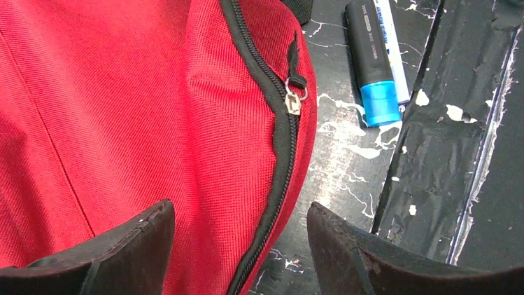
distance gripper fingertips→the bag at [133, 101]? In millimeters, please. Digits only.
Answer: 94
